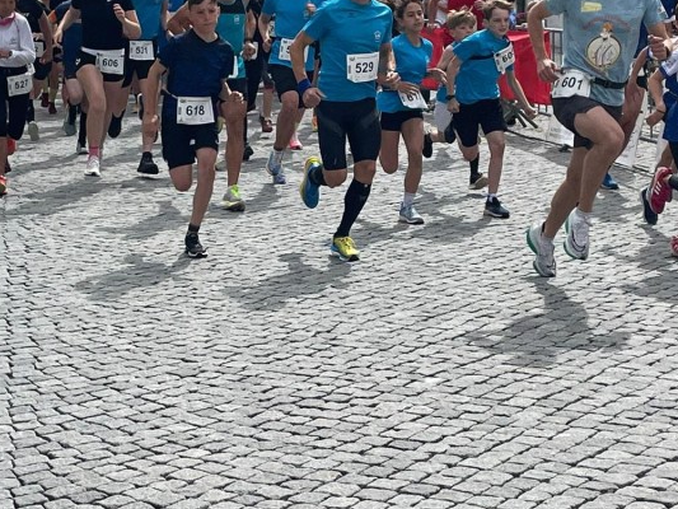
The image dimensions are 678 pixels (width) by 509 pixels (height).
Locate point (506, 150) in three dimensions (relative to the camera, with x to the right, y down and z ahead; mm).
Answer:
(1660, -1025, 16587)

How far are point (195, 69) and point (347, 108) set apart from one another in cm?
115

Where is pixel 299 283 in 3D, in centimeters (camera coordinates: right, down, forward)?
(-22, 16, 949)

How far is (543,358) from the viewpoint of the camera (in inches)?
294

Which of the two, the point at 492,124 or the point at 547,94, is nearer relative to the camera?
the point at 492,124

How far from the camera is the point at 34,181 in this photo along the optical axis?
14.2m

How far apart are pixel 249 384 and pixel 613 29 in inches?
135

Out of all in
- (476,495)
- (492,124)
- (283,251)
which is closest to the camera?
(476,495)

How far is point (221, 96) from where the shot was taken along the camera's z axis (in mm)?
11051

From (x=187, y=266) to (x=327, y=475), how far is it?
4452mm

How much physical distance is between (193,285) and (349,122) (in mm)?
1655

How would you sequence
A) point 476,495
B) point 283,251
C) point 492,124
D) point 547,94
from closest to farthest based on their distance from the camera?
point 476,495
point 283,251
point 492,124
point 547,94

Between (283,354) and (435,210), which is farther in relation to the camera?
(435,210)

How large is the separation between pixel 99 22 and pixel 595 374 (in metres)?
8.14

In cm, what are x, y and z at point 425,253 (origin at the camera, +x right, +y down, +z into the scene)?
(54, 0, 1046)

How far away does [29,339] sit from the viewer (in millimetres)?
8008

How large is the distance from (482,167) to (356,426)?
28.4 feet

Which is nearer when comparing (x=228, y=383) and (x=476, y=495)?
(x=476, y=495)

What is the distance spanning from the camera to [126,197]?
13187mm

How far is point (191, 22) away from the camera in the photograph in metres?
10.9

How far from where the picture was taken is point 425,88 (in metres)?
20.0

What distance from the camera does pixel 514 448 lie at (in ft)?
19.7

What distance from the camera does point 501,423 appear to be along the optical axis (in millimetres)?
6374
